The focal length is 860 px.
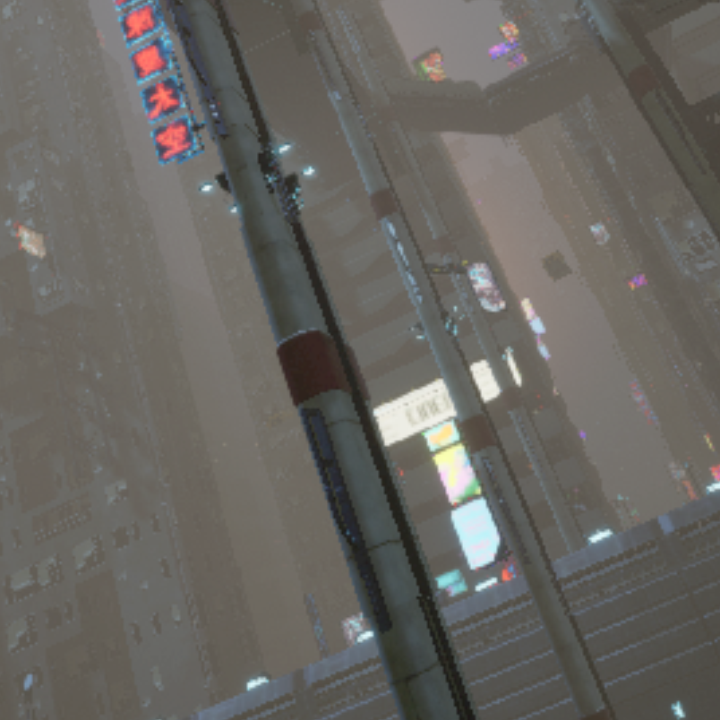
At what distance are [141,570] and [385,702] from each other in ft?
85.2

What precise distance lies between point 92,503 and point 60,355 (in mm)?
11359

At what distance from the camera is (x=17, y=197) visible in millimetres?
67755

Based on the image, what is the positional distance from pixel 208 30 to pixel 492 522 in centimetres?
1910

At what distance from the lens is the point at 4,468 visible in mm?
67693

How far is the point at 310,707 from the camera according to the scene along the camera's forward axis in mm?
43891

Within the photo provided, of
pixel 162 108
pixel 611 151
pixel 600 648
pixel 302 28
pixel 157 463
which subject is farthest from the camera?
pixel 157 463

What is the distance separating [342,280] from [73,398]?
72.9 feet

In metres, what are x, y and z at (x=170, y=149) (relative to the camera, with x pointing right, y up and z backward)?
(-3.91, 4.43, -17.39)

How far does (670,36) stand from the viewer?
157 ft

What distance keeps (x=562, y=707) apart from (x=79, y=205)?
166ft

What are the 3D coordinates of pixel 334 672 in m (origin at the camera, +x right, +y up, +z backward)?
(-1.05, -13.61, -43.86)

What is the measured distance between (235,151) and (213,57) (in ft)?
7.36

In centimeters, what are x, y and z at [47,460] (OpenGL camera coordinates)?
(-2317, -656, -6839)

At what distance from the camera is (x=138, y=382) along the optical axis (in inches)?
2580

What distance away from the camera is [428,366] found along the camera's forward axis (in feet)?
183

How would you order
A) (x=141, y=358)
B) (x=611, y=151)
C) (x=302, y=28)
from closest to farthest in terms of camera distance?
(x=302, y=28), (x=611, y=151), (x=141, y=358)

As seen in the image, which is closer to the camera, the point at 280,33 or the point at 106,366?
the point at 280,33

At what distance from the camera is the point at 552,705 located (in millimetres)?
40266

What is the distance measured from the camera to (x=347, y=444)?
14.8m

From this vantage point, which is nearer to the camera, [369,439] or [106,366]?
[369,439]

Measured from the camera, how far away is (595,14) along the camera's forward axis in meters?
30.5

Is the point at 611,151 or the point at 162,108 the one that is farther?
the point at 611,151
